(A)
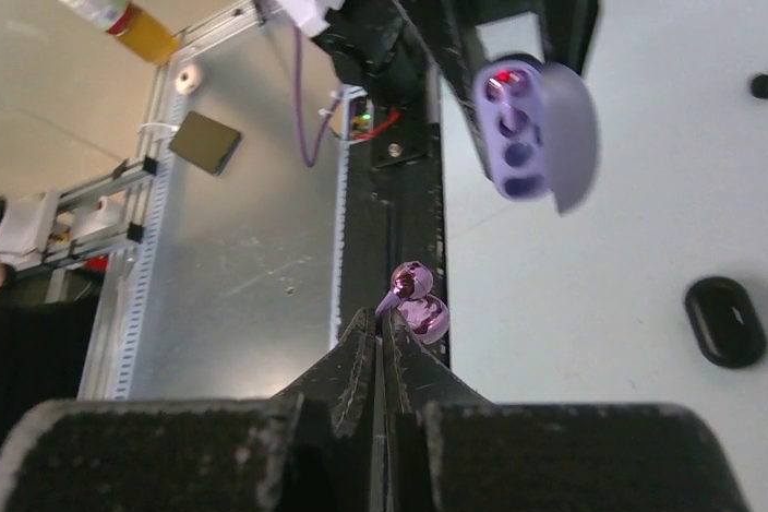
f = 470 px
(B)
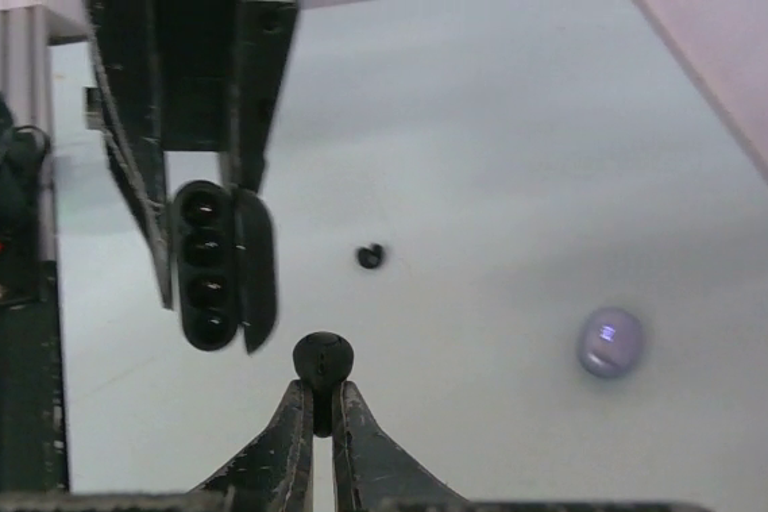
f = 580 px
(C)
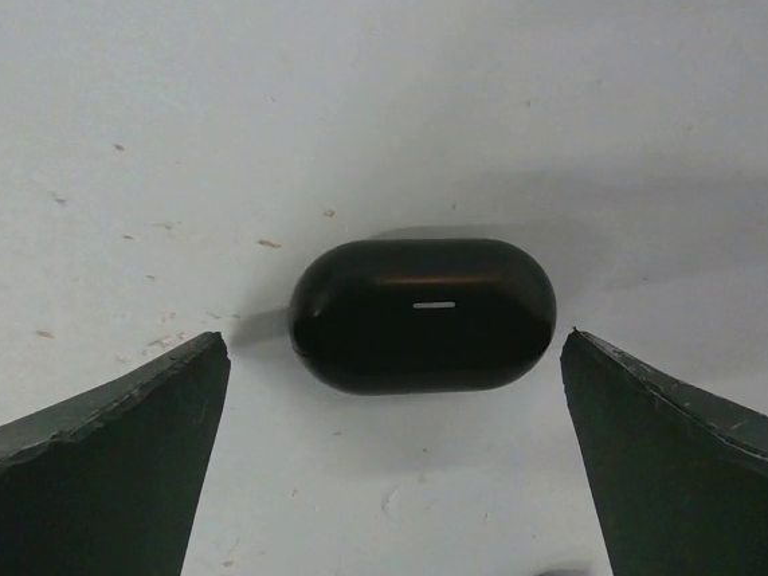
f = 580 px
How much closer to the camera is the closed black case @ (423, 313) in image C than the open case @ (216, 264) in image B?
8.7 cm.
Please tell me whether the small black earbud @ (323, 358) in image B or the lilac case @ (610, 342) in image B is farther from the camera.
The lilac case.
